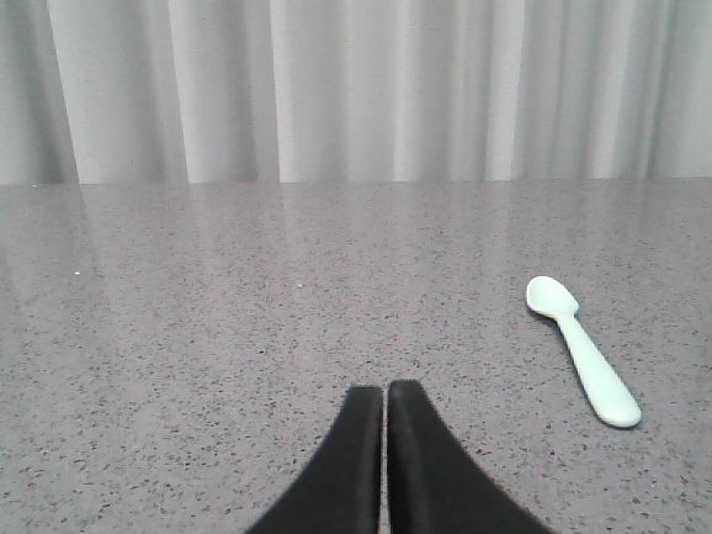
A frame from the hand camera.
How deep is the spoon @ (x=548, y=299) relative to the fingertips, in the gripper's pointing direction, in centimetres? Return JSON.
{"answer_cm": 27.6}
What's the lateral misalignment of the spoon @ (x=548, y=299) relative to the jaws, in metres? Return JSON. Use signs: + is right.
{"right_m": 0.119}
